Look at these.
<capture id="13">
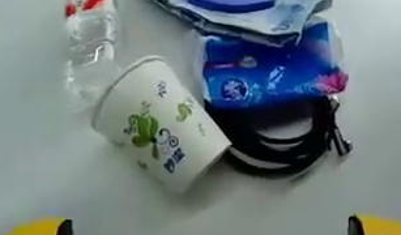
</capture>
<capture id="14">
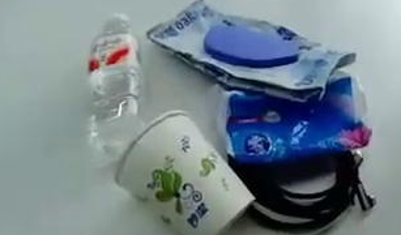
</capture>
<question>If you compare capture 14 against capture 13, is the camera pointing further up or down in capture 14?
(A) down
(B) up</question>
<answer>(B)</answer>
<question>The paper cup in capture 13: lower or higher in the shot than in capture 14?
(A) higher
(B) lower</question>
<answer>(A)</answer>
